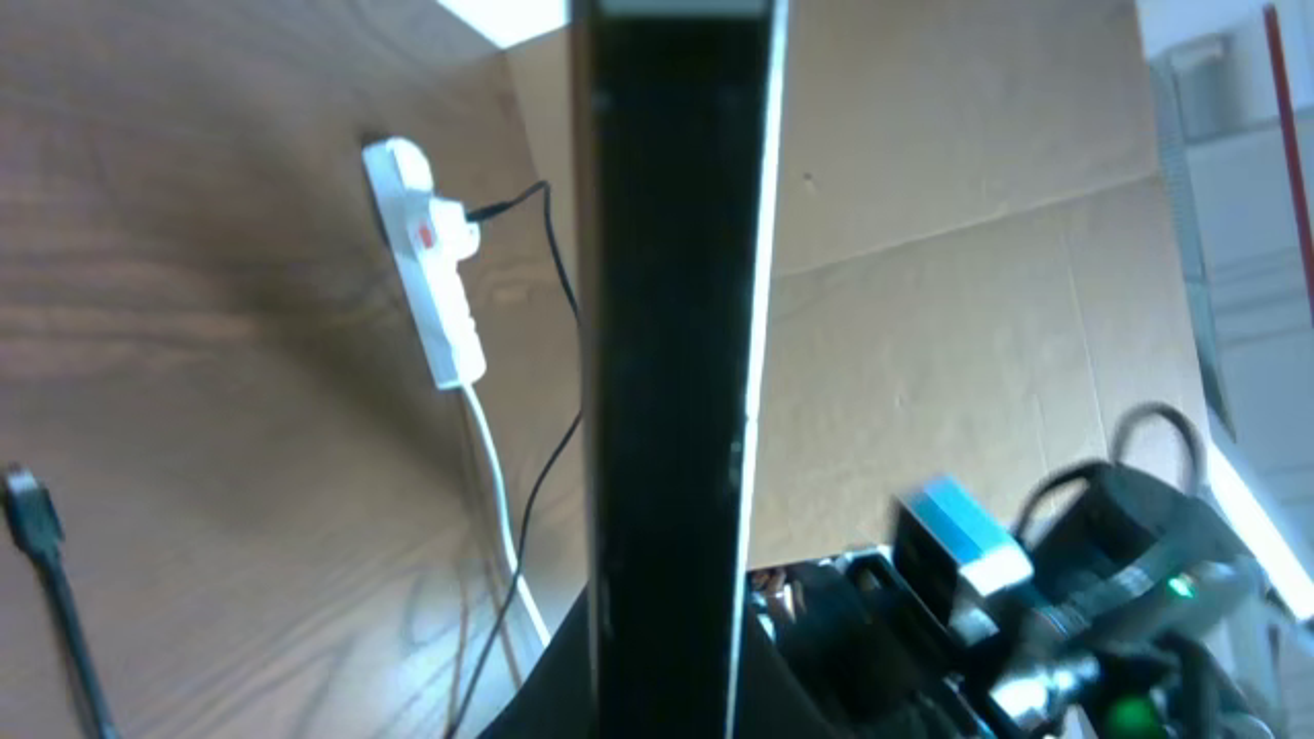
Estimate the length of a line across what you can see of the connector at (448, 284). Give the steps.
True size ≈ 20.5 cm
Endpoints: (401, 139), (479, 377)
Apparent size = √((479 - 401)² + (377 - 139)²) = 250 px
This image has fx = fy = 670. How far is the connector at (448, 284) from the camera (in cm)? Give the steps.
Depth = focal length × true size / apparent size = 670 × 20.5 / 250 = 54.9 cm
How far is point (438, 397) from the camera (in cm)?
55.6
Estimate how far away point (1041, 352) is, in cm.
86.8
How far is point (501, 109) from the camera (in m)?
0.88
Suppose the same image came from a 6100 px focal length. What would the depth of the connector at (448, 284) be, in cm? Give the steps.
Depth = focal length × true size / apparent size = 6100 × 20.5 / 250 = 500.2 cm
